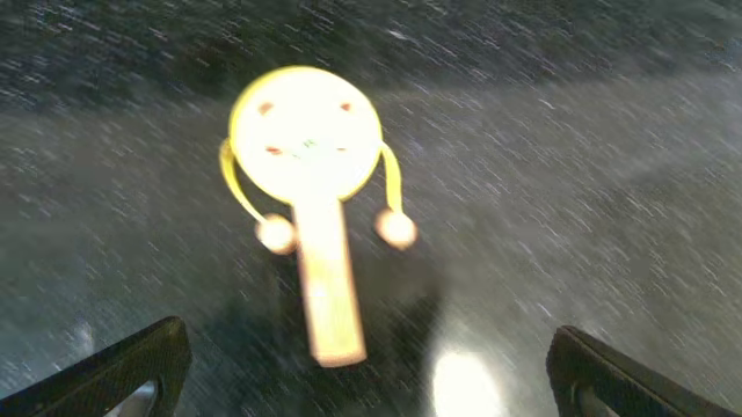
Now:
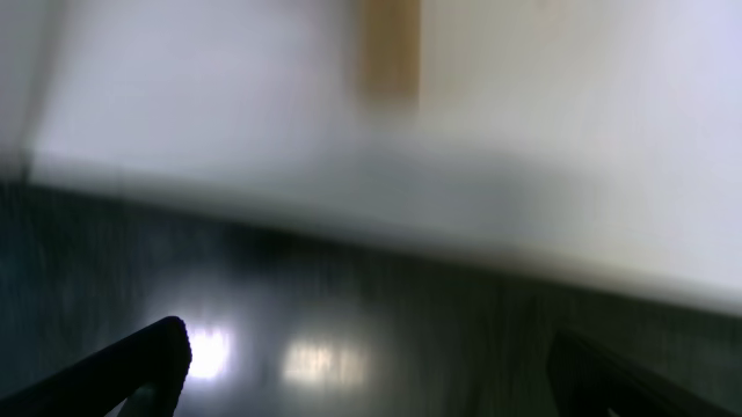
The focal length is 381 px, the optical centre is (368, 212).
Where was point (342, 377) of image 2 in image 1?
out of view
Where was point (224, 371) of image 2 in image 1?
out of view
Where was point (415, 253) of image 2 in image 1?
out of view
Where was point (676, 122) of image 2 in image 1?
out of view
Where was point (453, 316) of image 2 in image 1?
out of view
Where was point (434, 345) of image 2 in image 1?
out of view
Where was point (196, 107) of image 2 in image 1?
out of view
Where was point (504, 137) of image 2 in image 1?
out of view
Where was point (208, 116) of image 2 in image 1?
out of view
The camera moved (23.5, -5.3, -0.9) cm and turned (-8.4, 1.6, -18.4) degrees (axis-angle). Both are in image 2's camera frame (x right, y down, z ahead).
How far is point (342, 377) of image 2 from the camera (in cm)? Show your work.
Match in image 1: out of view, so can't triangulate
Depth: about 19.5 cm
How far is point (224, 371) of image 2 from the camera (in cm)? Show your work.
Match in image 1: out of view, so can't triangulate
Depth: about 18.2 cm
